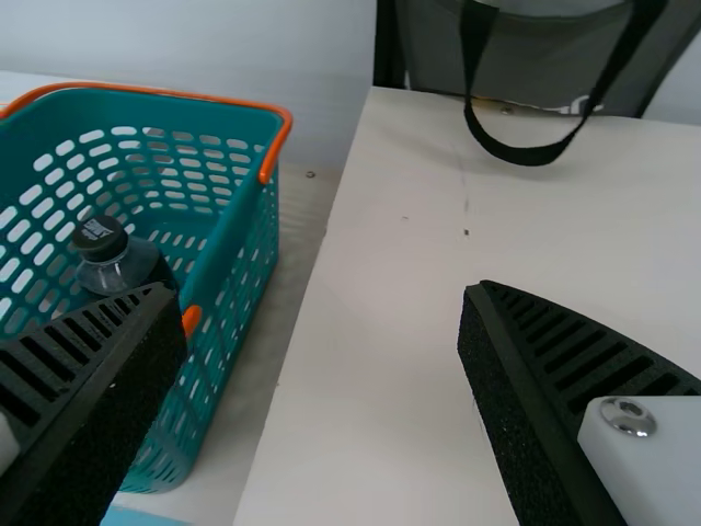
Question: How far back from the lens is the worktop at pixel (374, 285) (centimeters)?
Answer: 36

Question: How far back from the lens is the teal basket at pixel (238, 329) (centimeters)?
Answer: 43

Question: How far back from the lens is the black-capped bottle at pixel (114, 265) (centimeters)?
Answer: 37

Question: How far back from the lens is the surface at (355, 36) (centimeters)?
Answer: 66

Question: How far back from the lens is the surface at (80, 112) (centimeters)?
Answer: 45

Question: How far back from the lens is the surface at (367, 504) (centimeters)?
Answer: 26

